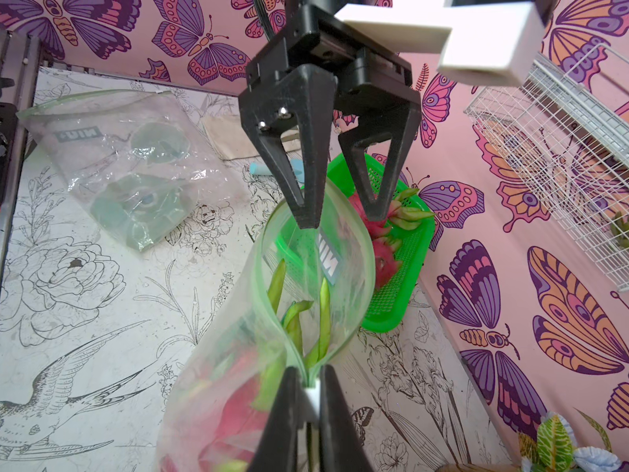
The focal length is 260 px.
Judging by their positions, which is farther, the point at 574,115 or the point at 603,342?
the point at 603,342

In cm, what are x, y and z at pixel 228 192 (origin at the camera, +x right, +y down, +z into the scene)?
(-18.1, -8.4, 54.5)

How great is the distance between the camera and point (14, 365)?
29.8cm

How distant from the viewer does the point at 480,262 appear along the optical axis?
1.825 feet

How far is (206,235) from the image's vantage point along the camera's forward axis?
477mm

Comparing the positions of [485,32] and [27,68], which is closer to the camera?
[485,32]

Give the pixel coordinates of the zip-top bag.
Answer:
(247, 368)

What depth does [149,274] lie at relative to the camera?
40.5cm

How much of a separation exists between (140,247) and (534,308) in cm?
68.1

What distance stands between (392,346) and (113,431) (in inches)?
17.38

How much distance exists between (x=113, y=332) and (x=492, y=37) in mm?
464

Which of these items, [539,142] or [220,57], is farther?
[220,57]

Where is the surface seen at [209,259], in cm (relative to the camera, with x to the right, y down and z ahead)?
(-18.4, 3.8, 45.8)

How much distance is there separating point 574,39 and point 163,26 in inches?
31.59

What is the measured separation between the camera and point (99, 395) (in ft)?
1.032

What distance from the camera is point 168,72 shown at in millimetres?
692

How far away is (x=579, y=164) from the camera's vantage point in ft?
1.382

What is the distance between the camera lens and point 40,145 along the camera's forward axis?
0.435m
